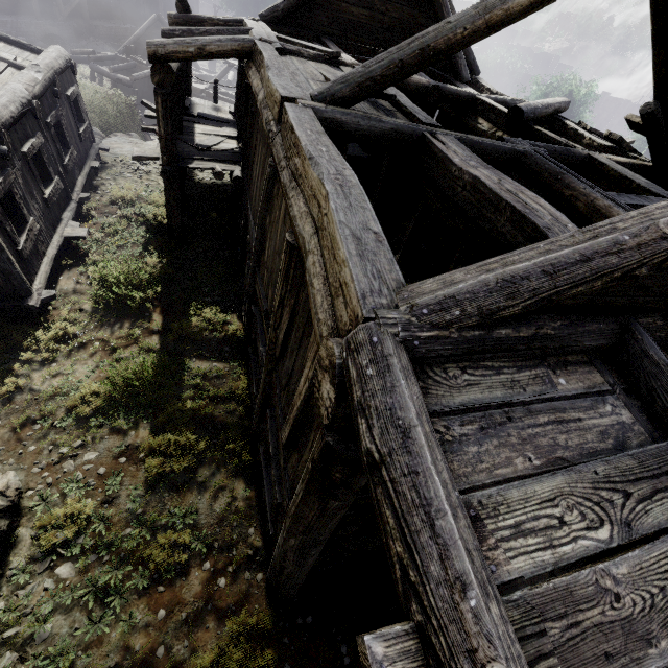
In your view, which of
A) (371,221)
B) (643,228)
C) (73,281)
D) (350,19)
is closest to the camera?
(643,228)

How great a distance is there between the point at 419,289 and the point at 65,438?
7.29 meters

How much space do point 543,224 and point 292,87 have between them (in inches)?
185

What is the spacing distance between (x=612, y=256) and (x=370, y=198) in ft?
42.7

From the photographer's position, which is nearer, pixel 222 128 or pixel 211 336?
pixel 211 336

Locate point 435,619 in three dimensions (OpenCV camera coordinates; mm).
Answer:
(412, 1157, 1354)

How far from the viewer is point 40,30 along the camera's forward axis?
99.6 feet

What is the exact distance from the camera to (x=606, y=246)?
78.2 inches

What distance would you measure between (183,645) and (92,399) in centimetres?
465

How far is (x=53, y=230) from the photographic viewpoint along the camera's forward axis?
914 cm

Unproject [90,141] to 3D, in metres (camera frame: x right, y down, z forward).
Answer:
(-9.31, -7.36, 12.76)

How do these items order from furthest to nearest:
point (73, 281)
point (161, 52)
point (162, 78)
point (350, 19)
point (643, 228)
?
point (350, 19)
point (73, 281)
point (162, 78)
point (161, 52)
point (643, 228)

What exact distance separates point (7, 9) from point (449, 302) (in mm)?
49926

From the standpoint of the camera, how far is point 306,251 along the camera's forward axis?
3238 millimetres

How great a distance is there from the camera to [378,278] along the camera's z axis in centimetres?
232

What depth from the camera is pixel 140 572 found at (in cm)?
520

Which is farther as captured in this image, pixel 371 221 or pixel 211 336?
pixel 211 336

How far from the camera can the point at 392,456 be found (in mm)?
1659

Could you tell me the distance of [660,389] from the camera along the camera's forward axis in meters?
2.40

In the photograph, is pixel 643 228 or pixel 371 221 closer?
pixel 643 228

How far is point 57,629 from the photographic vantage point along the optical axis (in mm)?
4637

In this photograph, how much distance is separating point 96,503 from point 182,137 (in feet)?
34.7

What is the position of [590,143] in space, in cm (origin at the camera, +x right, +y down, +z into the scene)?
(717, -533, 934)
